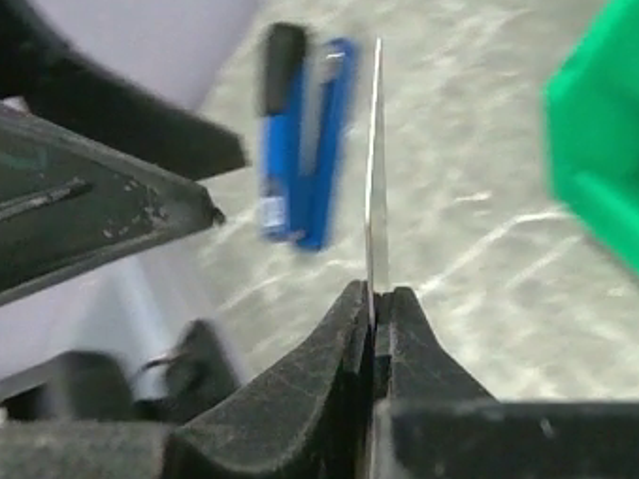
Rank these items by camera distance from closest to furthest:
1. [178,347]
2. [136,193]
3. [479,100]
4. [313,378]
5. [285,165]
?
[313,378] → [136,193] → [479,100] → [285,165] → [178,347]

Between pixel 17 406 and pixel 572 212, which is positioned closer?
pixel 572 212

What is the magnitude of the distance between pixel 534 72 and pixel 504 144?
43 millimetres

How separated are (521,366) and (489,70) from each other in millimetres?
172

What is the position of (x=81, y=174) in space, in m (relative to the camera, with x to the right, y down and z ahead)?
(-0.067, -0.019, 0.221)

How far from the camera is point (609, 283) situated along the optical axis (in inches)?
13.43

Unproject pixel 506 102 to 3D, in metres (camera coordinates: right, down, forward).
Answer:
(0.106, -0.077, 0.409)

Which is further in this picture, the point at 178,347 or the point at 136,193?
the point at 178,347

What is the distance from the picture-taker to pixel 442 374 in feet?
0.322

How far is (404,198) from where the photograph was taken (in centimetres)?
45.6

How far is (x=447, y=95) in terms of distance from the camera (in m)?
0.446

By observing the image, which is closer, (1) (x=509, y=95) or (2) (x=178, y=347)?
(1) (x=509, y=95)

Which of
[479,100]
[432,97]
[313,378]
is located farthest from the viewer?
[432,97]

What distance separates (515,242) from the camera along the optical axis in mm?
387

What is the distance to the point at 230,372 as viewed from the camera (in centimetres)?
55.7

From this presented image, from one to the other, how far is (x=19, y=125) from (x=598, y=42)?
0.687 feet

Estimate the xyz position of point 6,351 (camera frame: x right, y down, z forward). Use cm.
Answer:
(-30.5, 10.9, 77.3)

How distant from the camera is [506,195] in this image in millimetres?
397

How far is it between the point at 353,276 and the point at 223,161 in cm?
19.4

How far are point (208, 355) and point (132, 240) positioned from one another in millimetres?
354

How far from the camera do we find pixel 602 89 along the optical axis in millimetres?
297

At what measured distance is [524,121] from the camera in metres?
0.397

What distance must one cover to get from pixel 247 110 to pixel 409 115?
0.187 m
